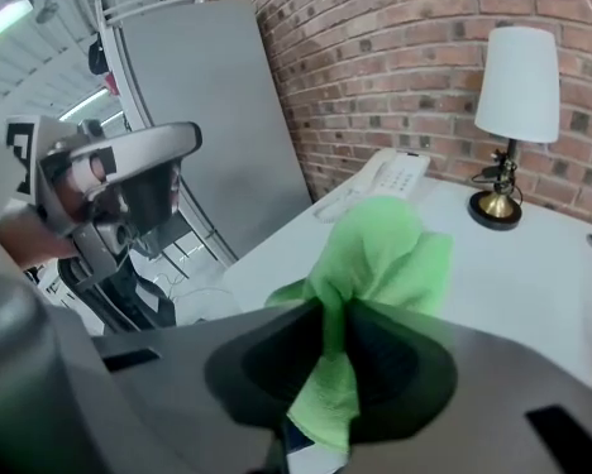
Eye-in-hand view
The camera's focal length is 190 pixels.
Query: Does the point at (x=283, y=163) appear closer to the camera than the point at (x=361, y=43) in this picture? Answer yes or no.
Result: No.
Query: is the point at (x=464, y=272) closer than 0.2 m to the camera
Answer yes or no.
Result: No.
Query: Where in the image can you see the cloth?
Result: (x=373, y=261)
